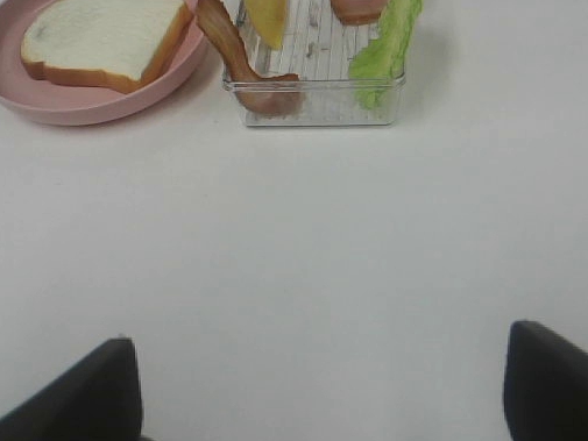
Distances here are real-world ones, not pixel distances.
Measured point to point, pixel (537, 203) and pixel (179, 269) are 23.9 cm apart.
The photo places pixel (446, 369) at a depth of 32.6 cm.
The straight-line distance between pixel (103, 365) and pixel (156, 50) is 42.0 cm.
